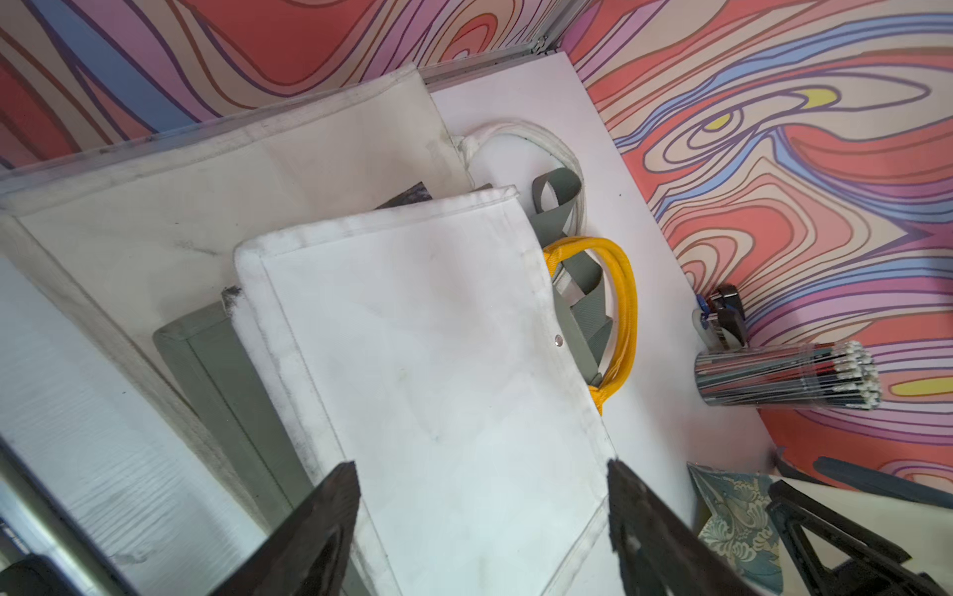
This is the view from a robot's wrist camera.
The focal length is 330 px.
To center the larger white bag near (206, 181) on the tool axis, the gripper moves 201 millimetres left and 46 millimetres up.
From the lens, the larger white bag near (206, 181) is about 245 millimetres away.
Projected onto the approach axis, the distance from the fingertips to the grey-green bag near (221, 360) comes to 106 millimetres.
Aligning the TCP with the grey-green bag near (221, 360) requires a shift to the left.
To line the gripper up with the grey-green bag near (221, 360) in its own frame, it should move 161 millimetres left and 41 millimetres down.
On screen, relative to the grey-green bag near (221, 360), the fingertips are lower.
